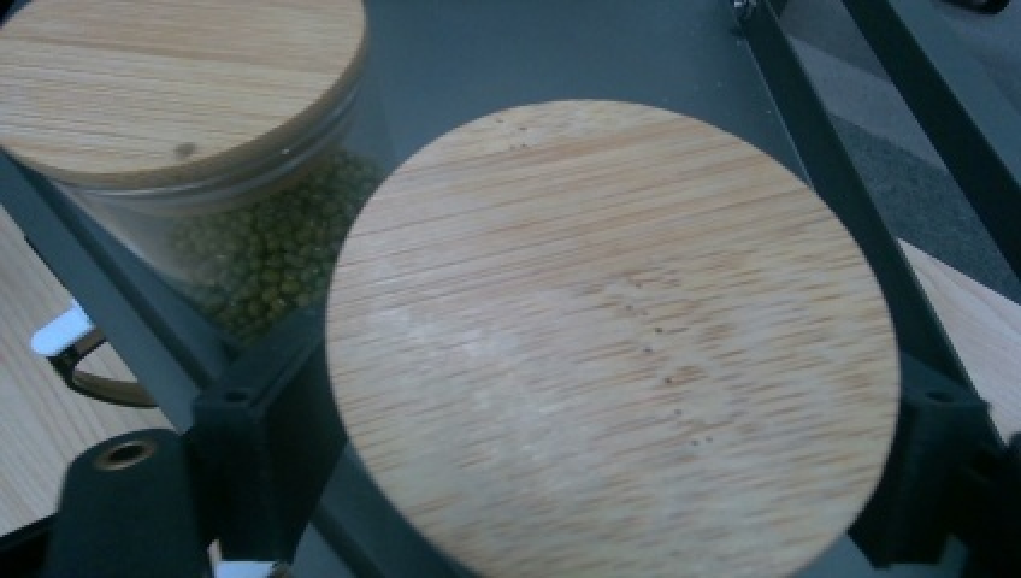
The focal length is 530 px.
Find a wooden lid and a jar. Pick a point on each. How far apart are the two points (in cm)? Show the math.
Wooden lid: pixel (615, 374), depth ≈ 5.5 cm
Jar: pixel (179, 104), depth ≈ 9.0 cm
Offset in the image plane ≈ 7.9 cm
Depth offset = 9.0 − 5.5 = 3.5 cm
Total distance = √(offset in the image plane² + depth offset²) = √(7.9² + 3.5²) = 8.6 cm
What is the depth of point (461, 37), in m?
0.222
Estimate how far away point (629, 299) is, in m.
0.059
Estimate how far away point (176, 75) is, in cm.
9.3
